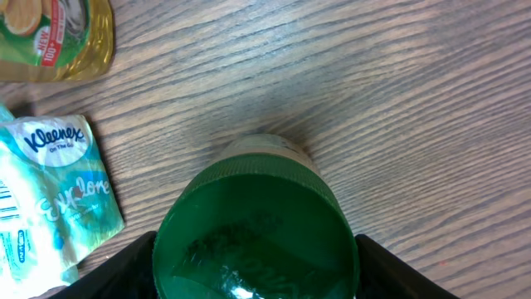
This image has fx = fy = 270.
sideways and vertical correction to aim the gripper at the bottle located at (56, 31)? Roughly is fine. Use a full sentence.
To line the gripper up with the bottle located at (56, 31), it should move 9 cm to the left and 7 cm up.
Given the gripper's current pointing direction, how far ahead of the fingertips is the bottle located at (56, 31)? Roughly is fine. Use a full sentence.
Ignoring sideways offset, the bottle located at (56, 31) is ahead of the fingertips along the approach axis by 5 cm.
